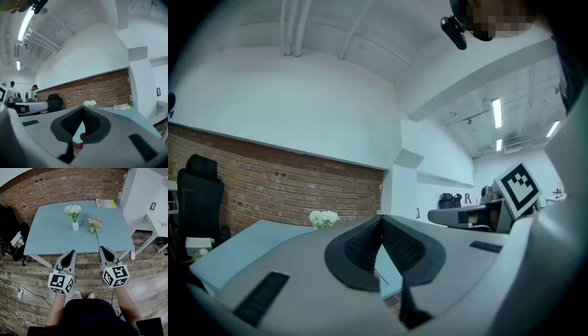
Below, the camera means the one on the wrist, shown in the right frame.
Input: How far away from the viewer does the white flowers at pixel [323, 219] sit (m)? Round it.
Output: 0.39
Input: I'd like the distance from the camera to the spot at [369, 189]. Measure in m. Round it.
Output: 1.13
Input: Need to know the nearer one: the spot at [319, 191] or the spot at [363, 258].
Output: spot at [363, 258]
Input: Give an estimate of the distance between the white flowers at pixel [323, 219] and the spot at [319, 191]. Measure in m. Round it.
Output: 0.56
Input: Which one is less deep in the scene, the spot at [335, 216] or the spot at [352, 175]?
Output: spot at [335, 216]
